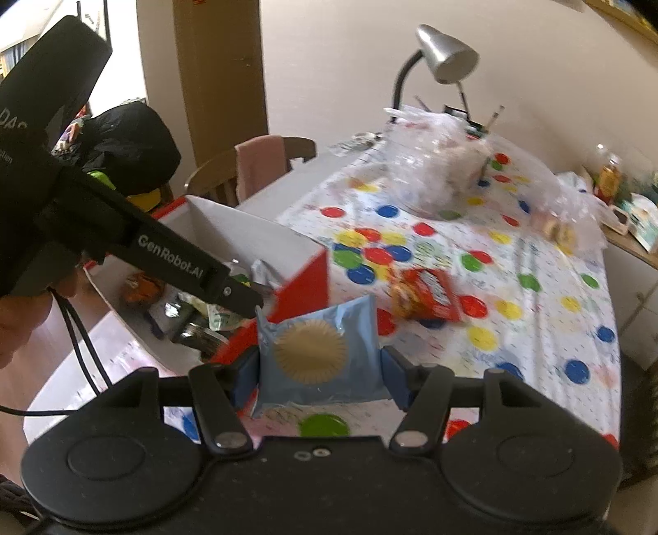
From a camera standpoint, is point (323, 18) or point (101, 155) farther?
point (101, 155)

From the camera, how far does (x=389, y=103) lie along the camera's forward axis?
92.1cm

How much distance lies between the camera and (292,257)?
1.289ft

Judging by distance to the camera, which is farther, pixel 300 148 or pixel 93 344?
pixel 300 148

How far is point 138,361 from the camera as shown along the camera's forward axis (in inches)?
13.81

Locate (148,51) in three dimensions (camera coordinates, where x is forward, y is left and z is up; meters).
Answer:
(1.281, 1.088, 1.425)

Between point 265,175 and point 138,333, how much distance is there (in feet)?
2.103

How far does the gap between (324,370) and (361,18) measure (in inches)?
44.20

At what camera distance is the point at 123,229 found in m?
0.086

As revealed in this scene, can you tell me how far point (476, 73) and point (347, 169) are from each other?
576 millimetres

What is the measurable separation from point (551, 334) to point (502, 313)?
9.0 centimetres

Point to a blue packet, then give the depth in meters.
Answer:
[319, 356], 0.132 meters

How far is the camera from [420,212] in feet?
1.882

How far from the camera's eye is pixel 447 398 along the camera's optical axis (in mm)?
72

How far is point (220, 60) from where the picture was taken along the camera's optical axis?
1822 mm

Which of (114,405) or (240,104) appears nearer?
(114,405)

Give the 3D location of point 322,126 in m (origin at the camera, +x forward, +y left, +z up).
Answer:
(1.111, 0.000, 0.606)

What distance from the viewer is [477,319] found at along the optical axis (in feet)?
1.288
